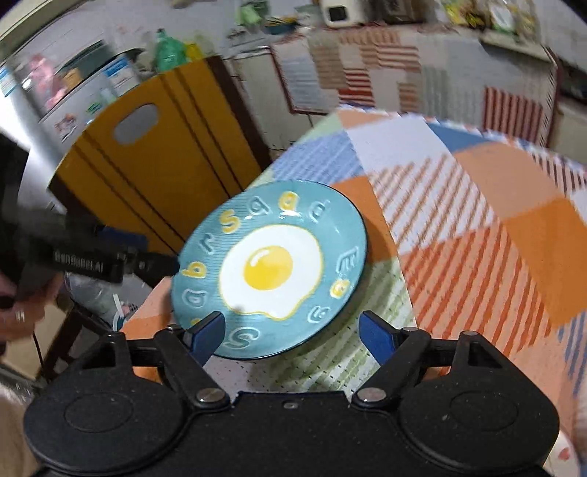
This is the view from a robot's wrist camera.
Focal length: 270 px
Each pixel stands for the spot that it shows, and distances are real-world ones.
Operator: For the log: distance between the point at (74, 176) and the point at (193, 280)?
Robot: Just about 32.0 cm.
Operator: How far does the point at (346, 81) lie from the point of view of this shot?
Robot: Estimated at 108.5 cm.
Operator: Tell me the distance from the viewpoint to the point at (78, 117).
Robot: 72.7 cm or so.
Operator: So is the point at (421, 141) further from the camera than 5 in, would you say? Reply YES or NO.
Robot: YES
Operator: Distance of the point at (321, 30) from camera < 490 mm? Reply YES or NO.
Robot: NO
